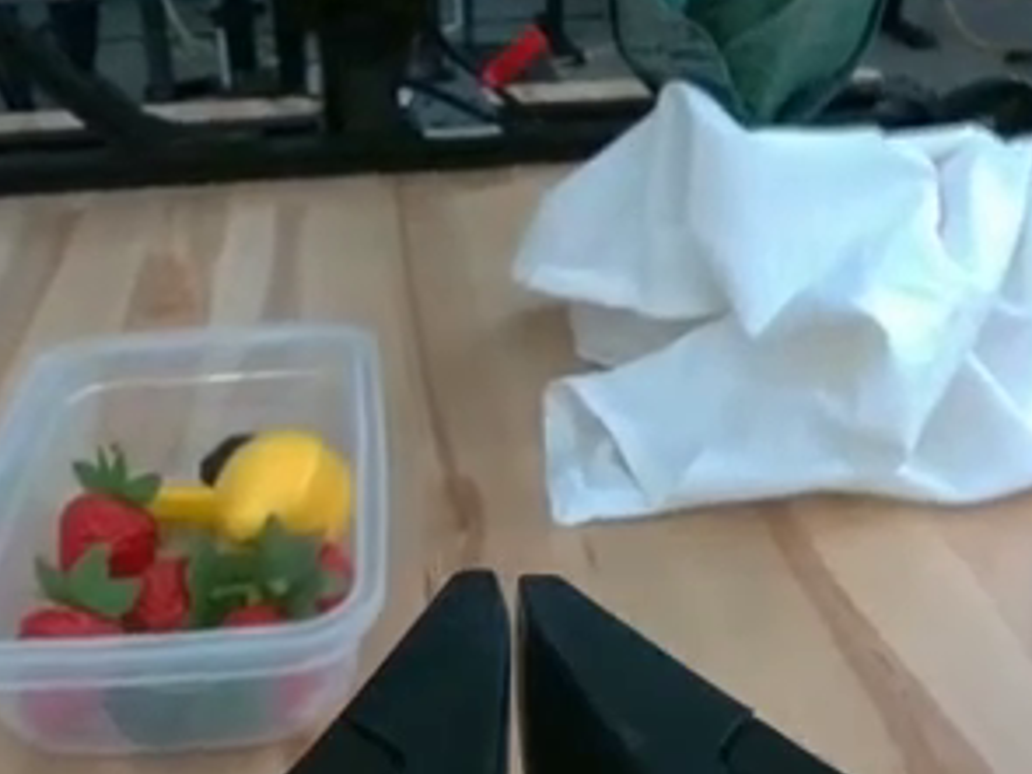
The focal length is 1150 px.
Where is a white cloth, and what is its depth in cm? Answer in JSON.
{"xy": [802, 274], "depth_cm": 39.7}
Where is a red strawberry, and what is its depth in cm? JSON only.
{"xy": [166, 600], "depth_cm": 32.2}
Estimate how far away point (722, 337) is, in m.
0.417
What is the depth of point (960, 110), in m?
0.685
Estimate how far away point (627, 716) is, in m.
0.077
